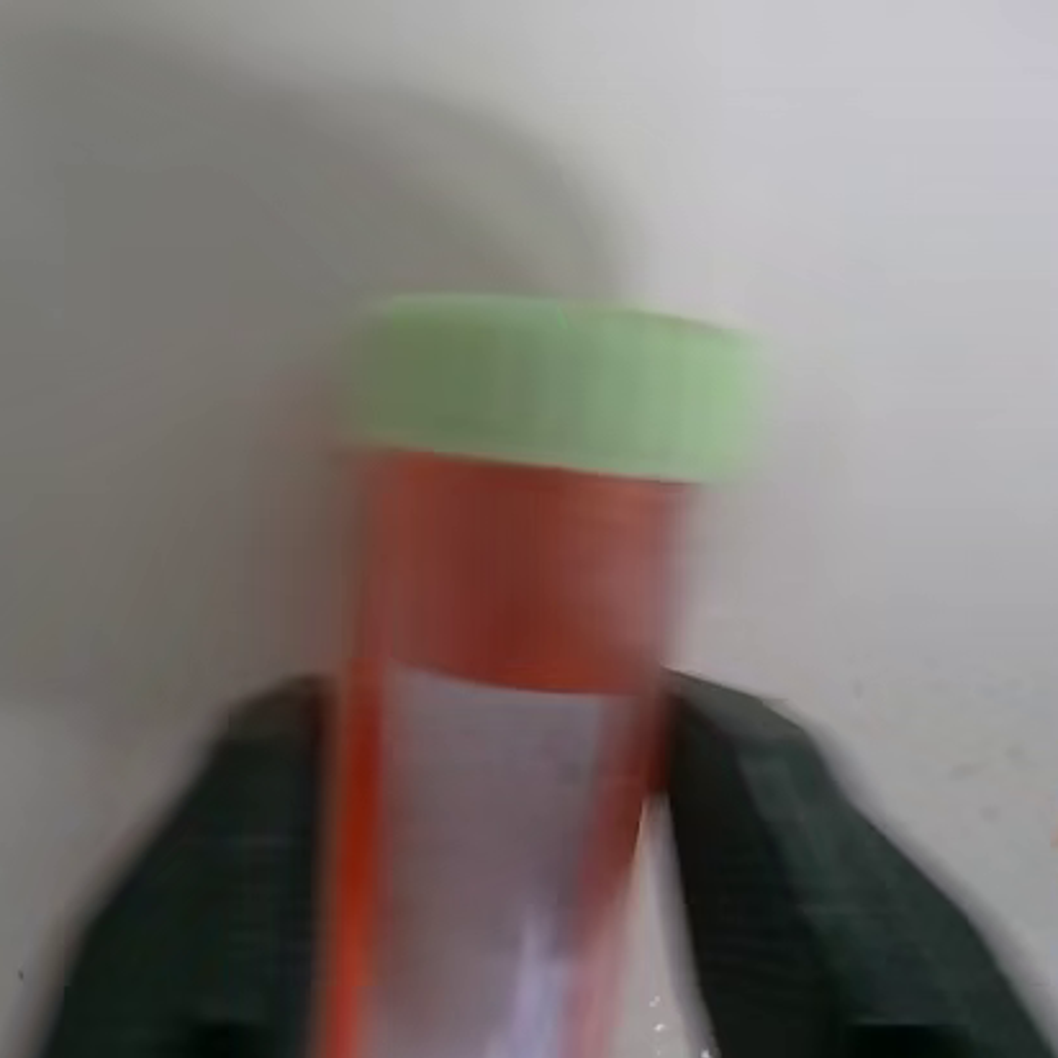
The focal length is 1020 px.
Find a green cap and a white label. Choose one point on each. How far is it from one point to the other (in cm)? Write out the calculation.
Green cap: pixel (543, 383), depth ≈ 8.5 cm
White label: pixel (491, 769), depth ≈ 9.2 cm
Gap across the image ≈ 3.4 cm
Depth gap = 9.2 - 8.5 = 0.7 cm
Distance = √(gap across the image² + depth gap²) = √(3.4² + 0.7²) = 3.5 cm
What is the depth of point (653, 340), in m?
0.087
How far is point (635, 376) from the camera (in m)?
0.086
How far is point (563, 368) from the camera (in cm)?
8.5
